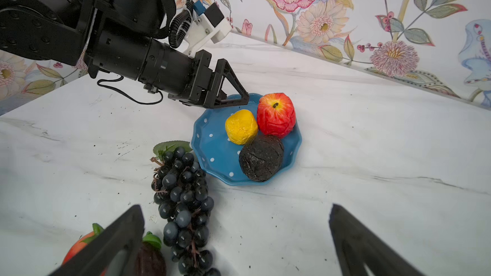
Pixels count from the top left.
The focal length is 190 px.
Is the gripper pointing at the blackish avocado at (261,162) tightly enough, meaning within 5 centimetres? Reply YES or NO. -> NO
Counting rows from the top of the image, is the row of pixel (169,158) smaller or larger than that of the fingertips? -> smaller
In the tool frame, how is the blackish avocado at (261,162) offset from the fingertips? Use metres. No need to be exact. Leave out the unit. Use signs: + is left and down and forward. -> [-0.03, +0.09, +0.14]
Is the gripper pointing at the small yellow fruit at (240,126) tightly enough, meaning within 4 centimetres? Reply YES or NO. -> NO
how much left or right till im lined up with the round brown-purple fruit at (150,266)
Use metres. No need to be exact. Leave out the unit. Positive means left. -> +0.09
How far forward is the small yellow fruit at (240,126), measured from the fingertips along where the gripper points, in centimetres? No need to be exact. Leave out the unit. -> 21
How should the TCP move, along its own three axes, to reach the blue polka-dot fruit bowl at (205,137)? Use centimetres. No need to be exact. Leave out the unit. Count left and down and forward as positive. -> [+6, +11, +24]
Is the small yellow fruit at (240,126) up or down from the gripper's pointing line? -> down
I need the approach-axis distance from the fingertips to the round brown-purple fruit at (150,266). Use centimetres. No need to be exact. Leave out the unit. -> 5
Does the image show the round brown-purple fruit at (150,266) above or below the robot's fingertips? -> below
